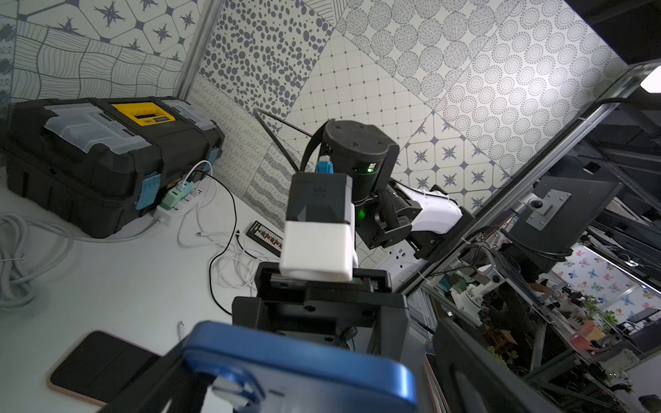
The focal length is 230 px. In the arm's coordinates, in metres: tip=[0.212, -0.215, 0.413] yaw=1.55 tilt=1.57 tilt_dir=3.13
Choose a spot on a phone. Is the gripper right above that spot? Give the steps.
Phone: at (106, 362)
Where the gripper would land: below the picture
Gap right in the picture ≈ -0.123 m
Gap up in the picture ≈ 0.141 m
Picture right, in the arm's axes = (cos(yaw), sin(yaw)) = (cos(1.55), sin(1.55)) = (0.021, 1.000)
Picture up, in the arm's axes = (-sin(yaw), cos(yaw)) = (-1.000, 0.021)
Move = gap right * picture right + gap up * picture up = -0.123 * (0.021, 1.000) + 0.141 * (-1.000, 0.021) = (-0.144, -0.120) m
Goal = tip + move = (0.212, -0.215) + (-0.144, -0.120) = (0.068, -0.335) m
Length of the move = sqrt((-0.144)^2 + (-0.120)^2) = 0.187 m
Lined up (within 0.02 m)? 0.187 >= 0.02, so no
